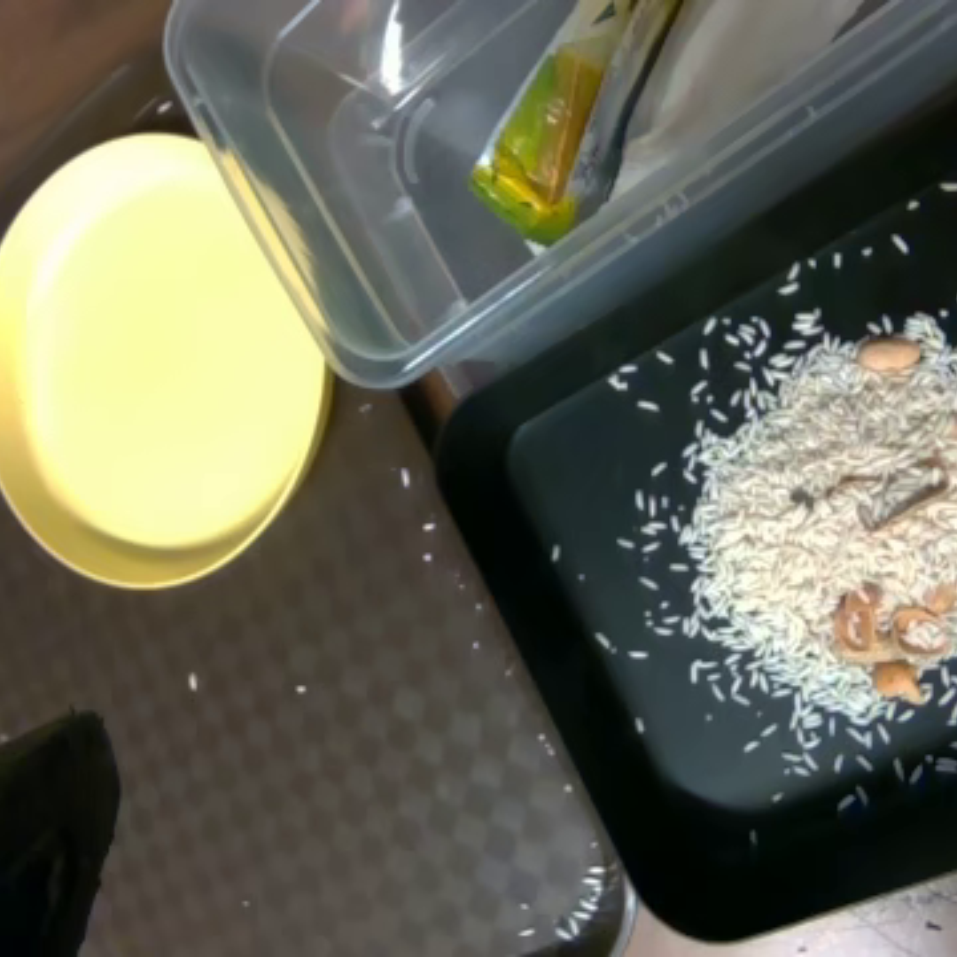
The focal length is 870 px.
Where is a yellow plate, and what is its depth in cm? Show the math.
Position in the image: (150, 362)
Endpoints: (34, 197), (235, 553)
Span in the image = √((235 - 34)² + (553 - 197)²) = 409 px
True span ≈ 18.1 cm
Distance = focal length · true span / span in the image = 870 · 18.1 / 409 = 38.5 cm
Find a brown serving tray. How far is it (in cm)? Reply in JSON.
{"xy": [357, 820], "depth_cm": 34.2}
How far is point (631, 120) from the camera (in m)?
0.263
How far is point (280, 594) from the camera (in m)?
0.352
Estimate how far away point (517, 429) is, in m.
0.313
